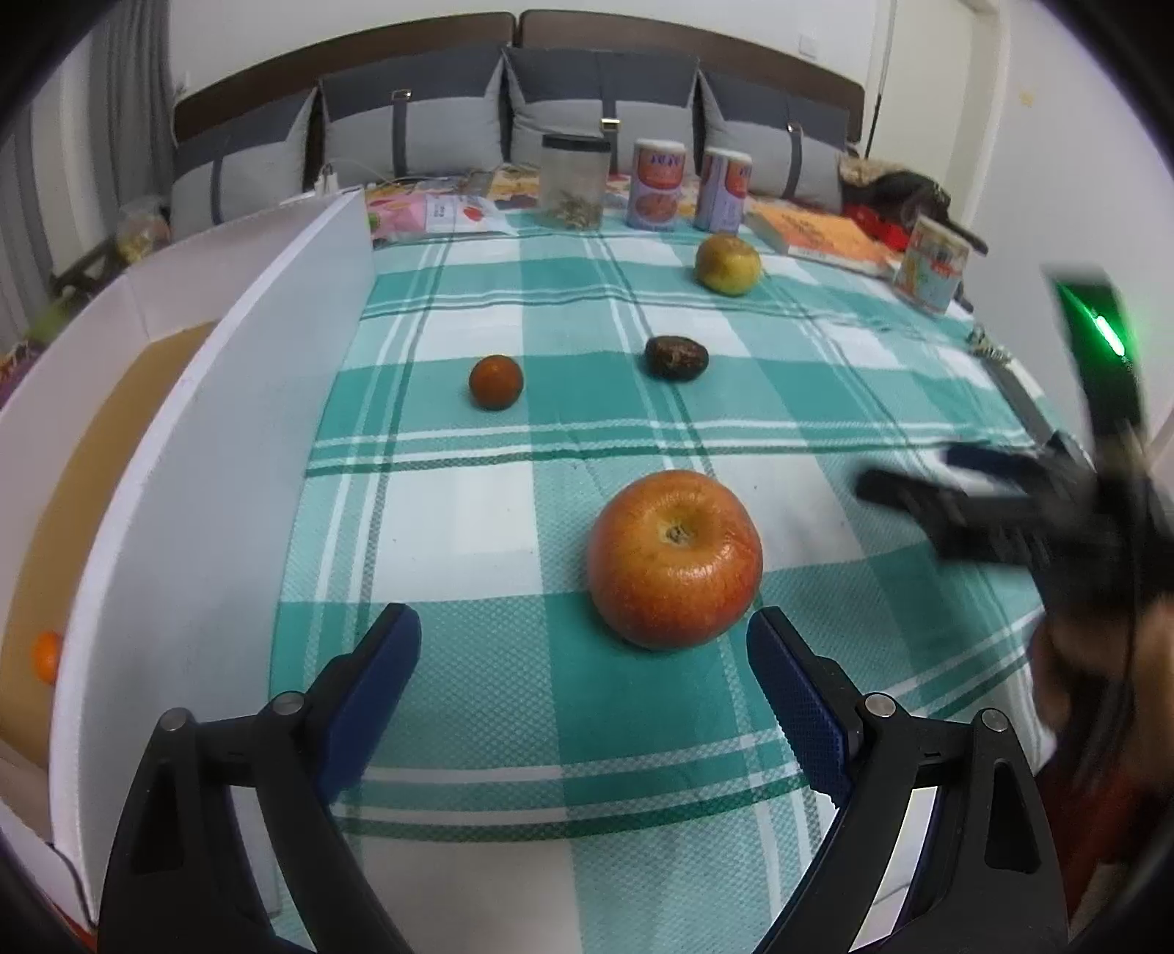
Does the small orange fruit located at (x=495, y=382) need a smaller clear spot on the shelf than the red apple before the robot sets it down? yes
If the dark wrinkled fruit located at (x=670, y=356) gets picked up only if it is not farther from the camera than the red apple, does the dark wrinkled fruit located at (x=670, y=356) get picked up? no
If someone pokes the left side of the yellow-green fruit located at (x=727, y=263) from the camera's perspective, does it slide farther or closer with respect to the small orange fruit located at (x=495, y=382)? farther
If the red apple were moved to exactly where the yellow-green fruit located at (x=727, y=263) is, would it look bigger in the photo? no
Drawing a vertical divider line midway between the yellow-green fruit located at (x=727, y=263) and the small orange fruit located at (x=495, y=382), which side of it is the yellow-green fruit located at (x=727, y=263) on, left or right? right
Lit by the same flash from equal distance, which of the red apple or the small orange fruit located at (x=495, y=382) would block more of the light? the red apple
